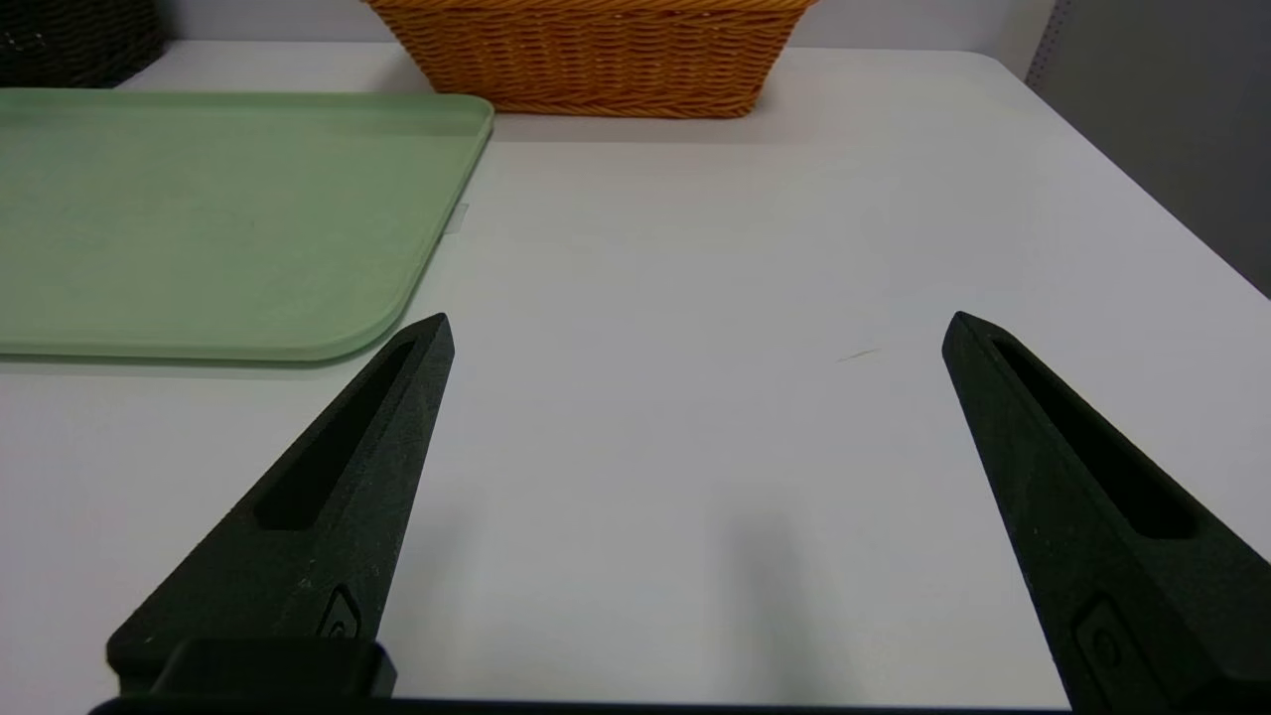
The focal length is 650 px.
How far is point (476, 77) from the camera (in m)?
0.437
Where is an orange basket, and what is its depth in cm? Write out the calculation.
Position in the image: (616, 58)
Edges: (412, 58), (776, 58)
Apparent size = 776 − 412 = 364 px
Real size ≈ 23.9 cm
Distance from the camera = focal length × real size / apparent size = 650 × 23.9 / 364 = 42.7 cm
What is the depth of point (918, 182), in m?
0.388
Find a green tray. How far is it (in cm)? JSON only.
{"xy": [222, 219], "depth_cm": 34.1}
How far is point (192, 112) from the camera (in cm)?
44.2
